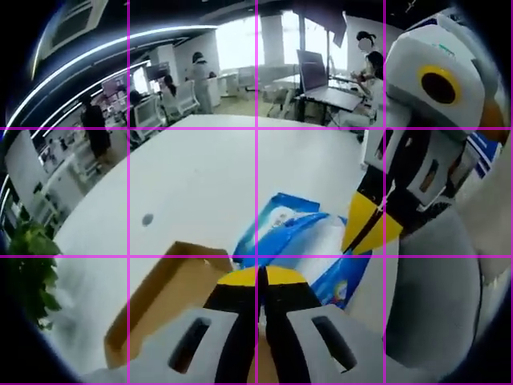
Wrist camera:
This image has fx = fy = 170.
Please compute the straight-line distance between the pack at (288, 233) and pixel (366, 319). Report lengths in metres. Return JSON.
{"estimate_m": 0.245}
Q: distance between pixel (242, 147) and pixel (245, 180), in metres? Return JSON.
{"estimate_m": 0.188}
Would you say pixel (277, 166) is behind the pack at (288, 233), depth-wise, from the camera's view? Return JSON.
{"estimate": true}
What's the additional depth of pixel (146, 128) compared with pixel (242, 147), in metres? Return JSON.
{"estimate_m": 1.383}
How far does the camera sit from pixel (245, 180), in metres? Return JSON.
{"estimate_m": 0.462}
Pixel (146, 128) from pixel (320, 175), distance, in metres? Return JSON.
{"estimate_m": 2.600}
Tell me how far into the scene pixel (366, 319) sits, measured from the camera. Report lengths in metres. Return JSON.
{"estimate_m": 0.184}
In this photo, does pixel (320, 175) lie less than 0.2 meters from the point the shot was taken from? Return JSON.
{"estimate": false}
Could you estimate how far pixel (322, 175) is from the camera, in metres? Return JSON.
{"estimate_m": 0.453}
